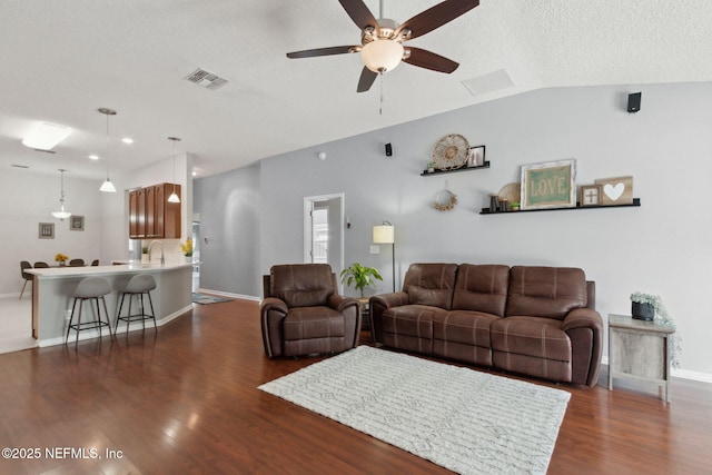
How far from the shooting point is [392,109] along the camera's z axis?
14.6 ft

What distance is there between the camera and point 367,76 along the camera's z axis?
8.49ft

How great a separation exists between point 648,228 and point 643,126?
101 centimetres

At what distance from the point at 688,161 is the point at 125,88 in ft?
18.7

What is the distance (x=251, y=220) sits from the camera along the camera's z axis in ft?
24.4

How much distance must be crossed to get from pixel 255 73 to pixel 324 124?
1635 mm

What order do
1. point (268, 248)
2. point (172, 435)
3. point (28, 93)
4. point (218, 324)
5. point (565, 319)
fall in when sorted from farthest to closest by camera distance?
point (268, 248), point (218, 324), point (28, 93), point (565, 319), point (172, 435)

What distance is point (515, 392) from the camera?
2805mm

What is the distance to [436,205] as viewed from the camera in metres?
4.63

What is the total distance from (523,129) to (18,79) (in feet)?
17.8

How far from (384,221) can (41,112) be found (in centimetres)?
474

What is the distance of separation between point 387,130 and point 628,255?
3.36 m

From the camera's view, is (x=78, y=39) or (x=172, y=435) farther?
(x=78, y=39)

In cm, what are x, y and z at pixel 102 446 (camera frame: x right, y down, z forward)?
(-154, 128, 208)

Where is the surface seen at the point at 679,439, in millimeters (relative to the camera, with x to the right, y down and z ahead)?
(2071, 1297, 2186)

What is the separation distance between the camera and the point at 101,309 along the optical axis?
4.64 metres

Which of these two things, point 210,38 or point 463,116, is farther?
point 463,116

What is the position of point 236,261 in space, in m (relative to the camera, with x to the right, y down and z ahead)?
(-2.72, 0.56, 7.75)

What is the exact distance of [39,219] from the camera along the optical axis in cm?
820

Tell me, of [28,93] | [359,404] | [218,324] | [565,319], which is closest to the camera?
[359,404]

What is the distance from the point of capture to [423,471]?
1.87 metres

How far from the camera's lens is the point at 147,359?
3.61 metres

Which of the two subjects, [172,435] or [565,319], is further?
[565,319]
